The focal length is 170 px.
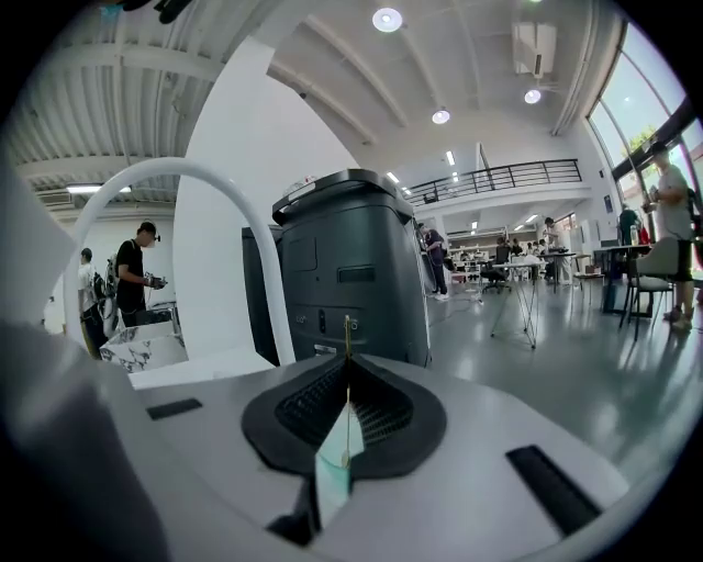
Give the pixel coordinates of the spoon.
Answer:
(347, 329)

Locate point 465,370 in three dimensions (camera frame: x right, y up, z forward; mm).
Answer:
(725, -609, 857)

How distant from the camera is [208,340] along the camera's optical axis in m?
0.416

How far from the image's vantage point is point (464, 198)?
3846mm

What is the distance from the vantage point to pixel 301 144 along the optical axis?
1678 mm

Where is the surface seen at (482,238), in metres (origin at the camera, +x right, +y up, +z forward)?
(4.223, 1.198, 4.489)

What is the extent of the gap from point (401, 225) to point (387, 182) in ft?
0.497

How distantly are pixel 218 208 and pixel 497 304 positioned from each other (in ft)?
10.299

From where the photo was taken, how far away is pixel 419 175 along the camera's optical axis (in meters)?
4.901

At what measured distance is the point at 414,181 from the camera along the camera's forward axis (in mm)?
5153

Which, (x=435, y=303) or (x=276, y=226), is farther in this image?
(x=435, y=303)

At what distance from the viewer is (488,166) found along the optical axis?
337.6 centimetres

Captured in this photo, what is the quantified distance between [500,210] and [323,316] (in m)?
5.513

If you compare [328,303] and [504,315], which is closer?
[328,303]

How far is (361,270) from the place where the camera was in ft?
1.628

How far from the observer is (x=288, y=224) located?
2.154 feet

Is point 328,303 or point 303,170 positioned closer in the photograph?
point 328,303

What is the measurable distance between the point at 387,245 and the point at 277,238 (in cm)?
71.8
